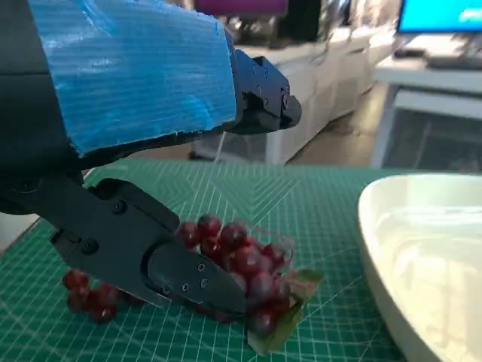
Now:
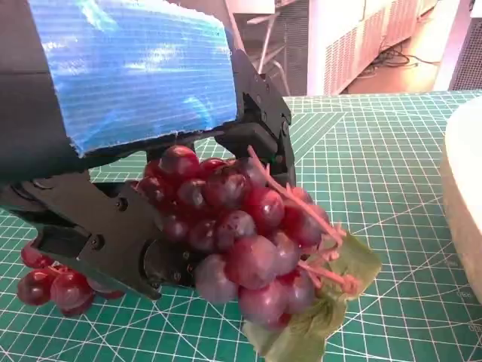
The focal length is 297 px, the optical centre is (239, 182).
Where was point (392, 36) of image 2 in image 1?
[338, 109]
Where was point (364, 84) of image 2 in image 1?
[315, 147]
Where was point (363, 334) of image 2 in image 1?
[312, 330]
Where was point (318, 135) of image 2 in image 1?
[281, 196]
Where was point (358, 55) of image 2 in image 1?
[310, 122]
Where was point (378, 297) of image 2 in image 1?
[321, 308]
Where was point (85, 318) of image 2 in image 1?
[113, 326]
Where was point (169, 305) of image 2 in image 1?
[177, 315]
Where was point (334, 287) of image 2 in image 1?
[294, 296]
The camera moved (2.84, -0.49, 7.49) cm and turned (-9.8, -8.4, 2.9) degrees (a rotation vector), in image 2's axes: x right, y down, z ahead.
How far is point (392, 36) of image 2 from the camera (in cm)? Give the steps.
Match in image 1: (338, 109)
Lens distortion: small
Corrected for the turn = (338, 109) rotated by (9.8, 8.4, -2.9) degrees = (392, 38)
Shift in y = 38 - 36 = 2 px, too small to triangulate
Depth ≈ 265.6 cm
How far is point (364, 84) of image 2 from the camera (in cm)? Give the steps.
Match in image 1: (315, 147)
Lens distortion: small
Corrected for the turn = (315, 147) rotated by (9.8, 8.4, -2.9) degrees = (364, 85)
Shift in y = 85 - 84 = 1 px, too small to triangulate
Depth ≈ 227.5 cm
